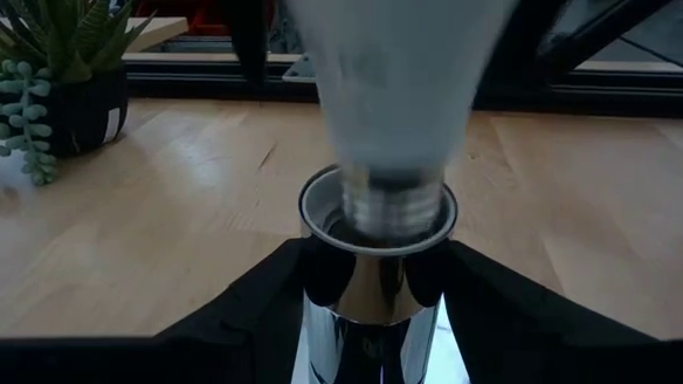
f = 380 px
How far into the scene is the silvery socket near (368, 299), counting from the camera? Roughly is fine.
About 0.09 m from the camera.
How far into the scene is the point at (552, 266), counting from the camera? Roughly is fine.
About 0.18 m from the camera.
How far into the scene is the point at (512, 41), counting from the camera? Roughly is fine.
About 0.09 m from the camera.
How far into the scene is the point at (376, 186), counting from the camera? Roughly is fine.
About 0.08 m from the camera.
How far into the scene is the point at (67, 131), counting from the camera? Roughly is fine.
About 0.26 m from the camera.
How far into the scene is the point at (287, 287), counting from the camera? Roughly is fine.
About 0.08 m from the camera.
